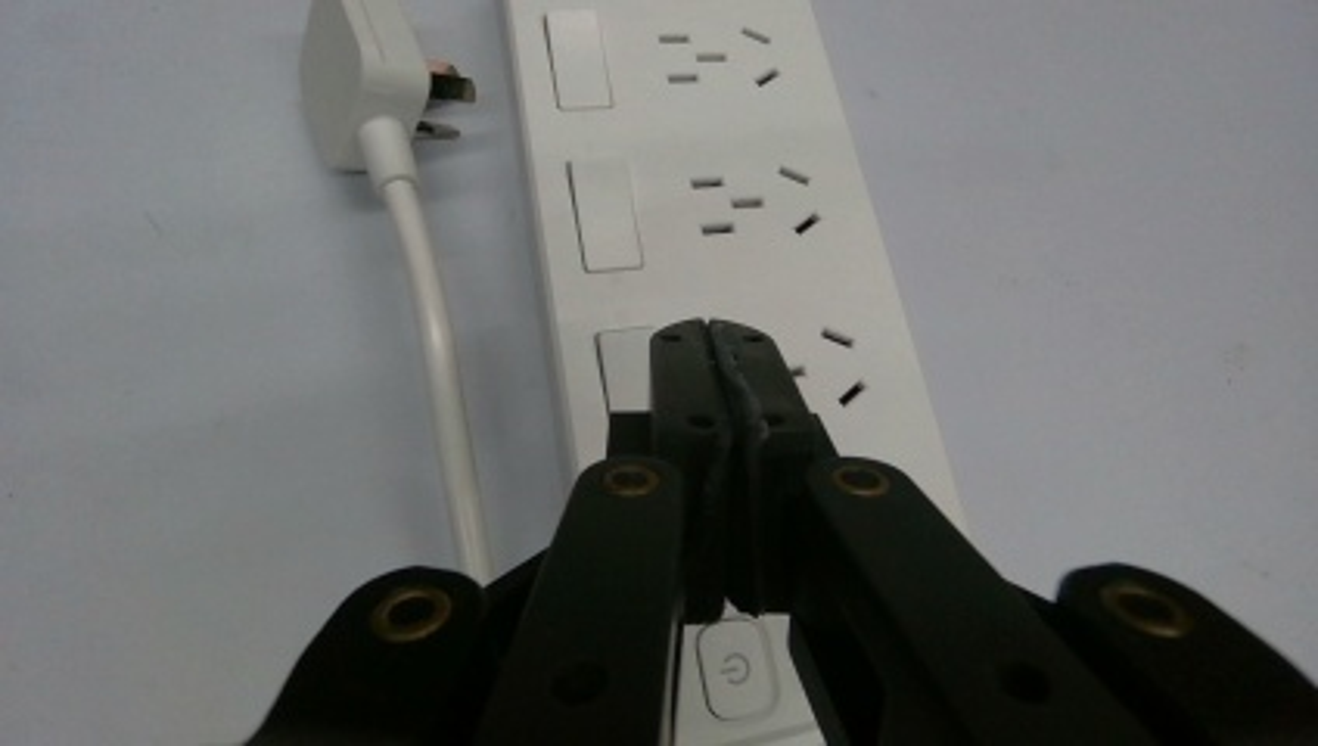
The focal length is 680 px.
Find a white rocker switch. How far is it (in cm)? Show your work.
Position in the image: (604, 216)
Endpoints: (578, 219), (633, 211)
Span in pixels = √((633 - 578)² + (219 - 211)²) = 56 px
True span ≈ 1.3 cm
Distance = focal length × true span / span in pixels = 680 × 1.3 / 56 = 15.8 cm
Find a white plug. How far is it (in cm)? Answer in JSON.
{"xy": [362, 82], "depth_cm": 14.8}
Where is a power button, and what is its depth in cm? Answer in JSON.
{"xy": [735, 669], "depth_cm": 13.2}
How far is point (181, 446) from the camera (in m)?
0.15
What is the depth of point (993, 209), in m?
0.21
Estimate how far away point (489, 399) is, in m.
0.17
